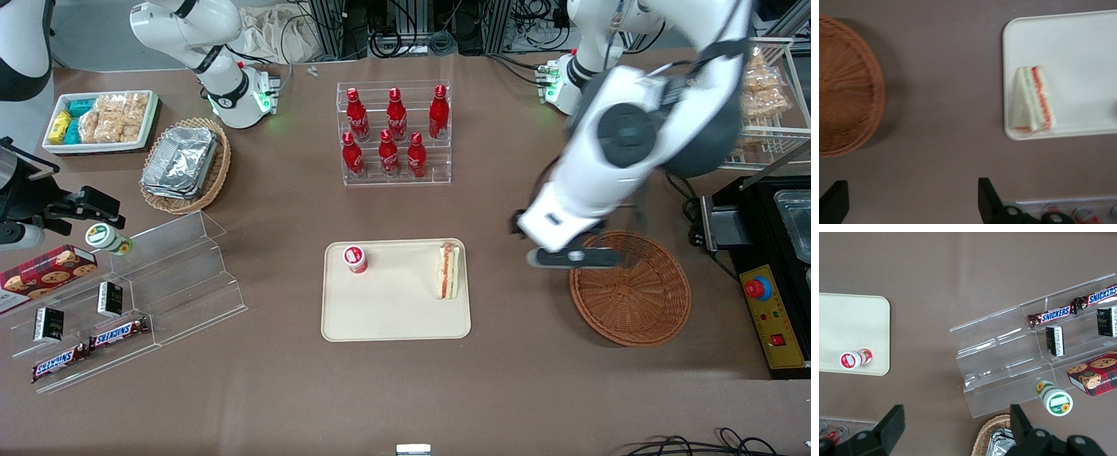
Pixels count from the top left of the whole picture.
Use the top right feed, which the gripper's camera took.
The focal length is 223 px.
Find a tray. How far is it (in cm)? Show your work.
Location: (1082, 42)
Endpoints: (1064, 14), (1067, 136)
Size in pixels = √((1067 − 1064)² + (136 − 14)²) = 122 px
Physical size ≈ 26.6 cm
Depth = focal length × physical size ÷ size in pixels = 223 × 26.6 ÷ 122 = 48.6 cm
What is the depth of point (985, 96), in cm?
49.7
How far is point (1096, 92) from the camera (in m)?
0.486
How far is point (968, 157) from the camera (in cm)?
53.2
